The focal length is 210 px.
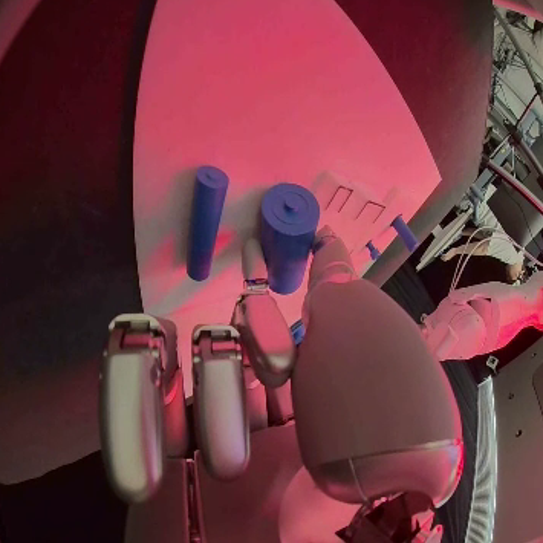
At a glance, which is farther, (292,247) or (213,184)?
(292,247)

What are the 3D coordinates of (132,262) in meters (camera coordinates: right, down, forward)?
(-0.076, -0.006, 0.100)

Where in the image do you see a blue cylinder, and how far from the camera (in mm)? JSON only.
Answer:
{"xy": [286, 234], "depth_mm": 109}

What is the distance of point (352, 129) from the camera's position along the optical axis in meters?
0.116

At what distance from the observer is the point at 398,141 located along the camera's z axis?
14.5 cm

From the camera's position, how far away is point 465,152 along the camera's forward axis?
243 mm

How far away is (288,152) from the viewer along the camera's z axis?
0.108 metres

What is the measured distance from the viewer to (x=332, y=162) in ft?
0.426

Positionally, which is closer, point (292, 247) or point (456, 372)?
point (292, 247)

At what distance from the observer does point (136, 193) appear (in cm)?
7.8

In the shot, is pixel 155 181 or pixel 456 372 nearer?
pixel 155 181

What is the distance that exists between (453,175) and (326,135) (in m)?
0.380

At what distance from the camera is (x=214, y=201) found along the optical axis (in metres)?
0.085

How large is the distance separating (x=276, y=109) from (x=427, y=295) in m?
2.530

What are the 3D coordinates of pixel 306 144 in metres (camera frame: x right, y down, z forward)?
(0.019, -0.059, 0.110)

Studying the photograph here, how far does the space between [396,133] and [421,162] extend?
0.089m

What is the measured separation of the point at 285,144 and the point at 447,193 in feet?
1.548

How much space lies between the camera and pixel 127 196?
3.08 inches
